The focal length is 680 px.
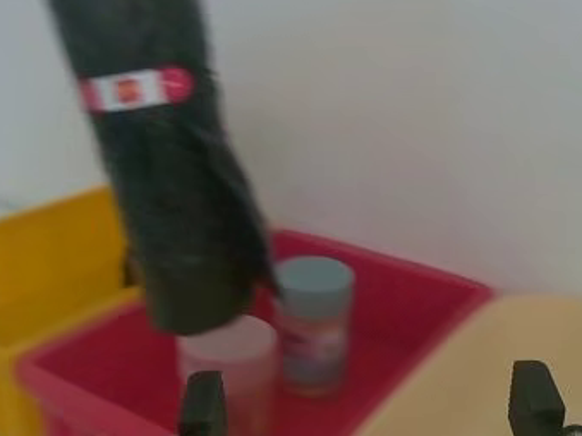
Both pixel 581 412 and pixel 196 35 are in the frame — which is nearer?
pixel 196 35

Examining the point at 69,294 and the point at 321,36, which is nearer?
the point at 321,36

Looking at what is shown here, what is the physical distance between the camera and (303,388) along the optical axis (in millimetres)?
422

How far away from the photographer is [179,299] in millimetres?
239

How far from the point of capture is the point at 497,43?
0.39m

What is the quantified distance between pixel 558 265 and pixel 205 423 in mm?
316

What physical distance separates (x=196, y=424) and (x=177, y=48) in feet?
0.38

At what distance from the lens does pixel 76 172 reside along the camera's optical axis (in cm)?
67.5

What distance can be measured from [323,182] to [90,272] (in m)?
0.23

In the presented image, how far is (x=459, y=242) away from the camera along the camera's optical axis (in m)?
0.45

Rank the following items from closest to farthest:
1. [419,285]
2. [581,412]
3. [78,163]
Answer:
[581,412] → [419,285] → [78,163]

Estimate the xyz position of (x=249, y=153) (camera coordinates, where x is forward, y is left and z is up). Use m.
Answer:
(0.534, 0.031, 0.049)

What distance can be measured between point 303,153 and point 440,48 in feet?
0.44

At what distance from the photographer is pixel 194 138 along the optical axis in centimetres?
22.1

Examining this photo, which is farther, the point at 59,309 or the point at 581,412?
the point at 59,309

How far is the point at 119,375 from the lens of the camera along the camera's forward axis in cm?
40.2

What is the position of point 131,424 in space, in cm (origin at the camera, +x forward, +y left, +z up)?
(30.6, 7.2, -9.4)

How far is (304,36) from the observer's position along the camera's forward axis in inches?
18.46

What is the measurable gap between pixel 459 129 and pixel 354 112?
77mm

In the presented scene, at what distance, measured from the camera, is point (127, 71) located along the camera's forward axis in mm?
211

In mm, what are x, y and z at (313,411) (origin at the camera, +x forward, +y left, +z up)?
(411, -14, -119)

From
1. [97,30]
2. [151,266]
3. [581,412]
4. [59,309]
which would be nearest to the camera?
[97,30]
